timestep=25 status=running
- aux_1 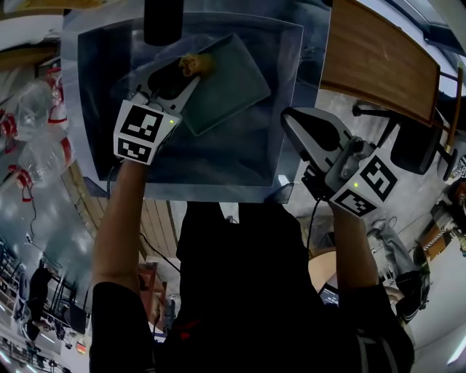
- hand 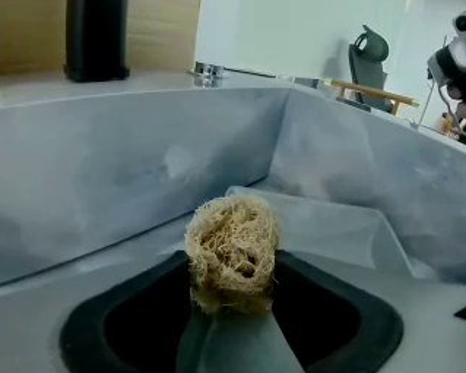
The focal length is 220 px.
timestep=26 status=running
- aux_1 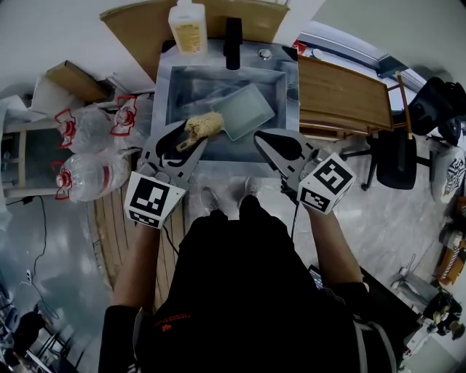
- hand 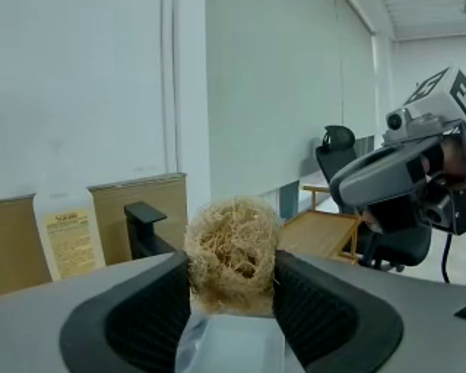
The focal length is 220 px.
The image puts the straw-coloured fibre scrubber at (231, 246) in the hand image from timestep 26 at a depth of 11 centimetres.
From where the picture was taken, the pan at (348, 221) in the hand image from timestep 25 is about 21 centimetres away.
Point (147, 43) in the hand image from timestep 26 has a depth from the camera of 45 centimetres.
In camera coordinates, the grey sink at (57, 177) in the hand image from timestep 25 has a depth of 12 centimetres.
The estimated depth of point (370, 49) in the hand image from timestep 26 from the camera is 253 centimetres.
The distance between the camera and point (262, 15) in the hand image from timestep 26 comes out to 94 centimetres.
